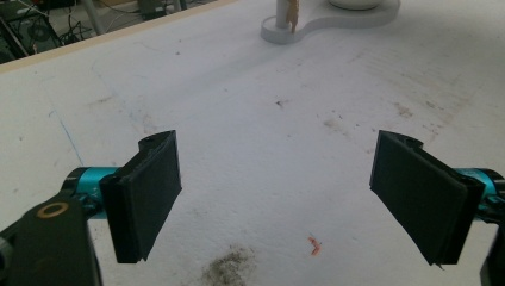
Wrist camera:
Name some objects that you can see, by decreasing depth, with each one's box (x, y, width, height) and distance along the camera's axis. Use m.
1. black electronic equipment: [0, 1, 62, 57], 1.196 m
2. gray curved plastic stand: [261, 0, 139, 44], 0.366 m

